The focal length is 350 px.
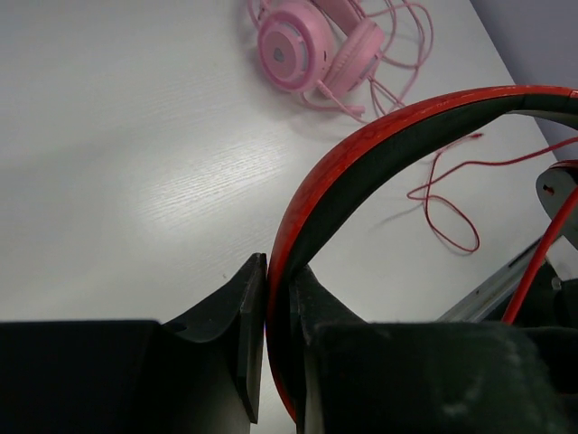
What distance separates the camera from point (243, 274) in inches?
4.53

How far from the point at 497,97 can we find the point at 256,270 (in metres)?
0.092

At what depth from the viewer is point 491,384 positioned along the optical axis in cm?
3.0

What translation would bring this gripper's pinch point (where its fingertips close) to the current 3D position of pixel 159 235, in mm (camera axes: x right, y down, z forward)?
(-137, -2, 232)

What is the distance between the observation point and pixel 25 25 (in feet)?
1.244

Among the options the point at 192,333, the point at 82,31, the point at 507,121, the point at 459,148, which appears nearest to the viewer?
the point at 192,333

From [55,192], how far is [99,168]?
0.048 metres

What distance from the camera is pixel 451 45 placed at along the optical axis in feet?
2.094

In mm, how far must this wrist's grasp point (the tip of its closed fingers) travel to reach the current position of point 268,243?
276

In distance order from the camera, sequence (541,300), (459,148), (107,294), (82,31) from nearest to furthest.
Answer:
(107,294), (82,31), (541,300), (459,148)

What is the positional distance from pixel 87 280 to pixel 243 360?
13.36 inches

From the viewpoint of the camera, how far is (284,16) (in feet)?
1.329

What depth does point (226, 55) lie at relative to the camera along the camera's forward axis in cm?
46.2

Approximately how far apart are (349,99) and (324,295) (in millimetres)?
475

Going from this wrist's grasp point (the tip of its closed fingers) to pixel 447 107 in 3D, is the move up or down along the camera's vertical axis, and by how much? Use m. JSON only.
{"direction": "up", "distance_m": 0.050}

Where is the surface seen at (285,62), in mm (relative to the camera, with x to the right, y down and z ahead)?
(-7, -193, 427)

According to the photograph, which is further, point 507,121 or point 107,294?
point 507,121

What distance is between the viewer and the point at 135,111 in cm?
40.2

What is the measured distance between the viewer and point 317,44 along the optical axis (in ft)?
1.319

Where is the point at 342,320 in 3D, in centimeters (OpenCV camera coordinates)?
(1.1, 2.2, 7.8)

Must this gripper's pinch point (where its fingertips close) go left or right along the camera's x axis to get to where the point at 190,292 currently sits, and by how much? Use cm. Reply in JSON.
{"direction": "left", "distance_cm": 10.3}

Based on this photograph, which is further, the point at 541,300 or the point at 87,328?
the point at 541,300

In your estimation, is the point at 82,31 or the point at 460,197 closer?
the point at 82,31

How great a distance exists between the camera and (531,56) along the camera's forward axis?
65.8 centimetres

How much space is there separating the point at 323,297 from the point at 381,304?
0.394m

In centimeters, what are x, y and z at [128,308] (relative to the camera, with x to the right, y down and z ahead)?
(-16.4, 8.7, 35.5)

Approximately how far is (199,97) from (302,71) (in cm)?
13.1
